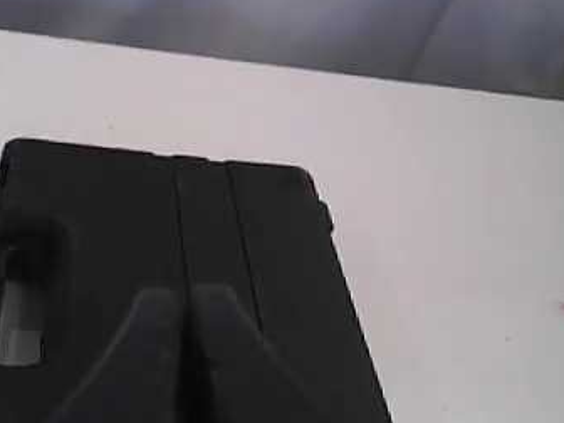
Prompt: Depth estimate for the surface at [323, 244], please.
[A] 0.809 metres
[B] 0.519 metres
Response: B

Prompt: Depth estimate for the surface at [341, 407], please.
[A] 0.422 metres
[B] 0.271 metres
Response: A

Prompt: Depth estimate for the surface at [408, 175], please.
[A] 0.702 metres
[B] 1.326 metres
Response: A

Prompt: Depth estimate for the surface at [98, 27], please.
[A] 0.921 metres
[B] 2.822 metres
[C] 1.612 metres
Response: A

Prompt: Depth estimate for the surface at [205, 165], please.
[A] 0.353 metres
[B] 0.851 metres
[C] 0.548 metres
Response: C

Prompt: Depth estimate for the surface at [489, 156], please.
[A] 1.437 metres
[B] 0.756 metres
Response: B

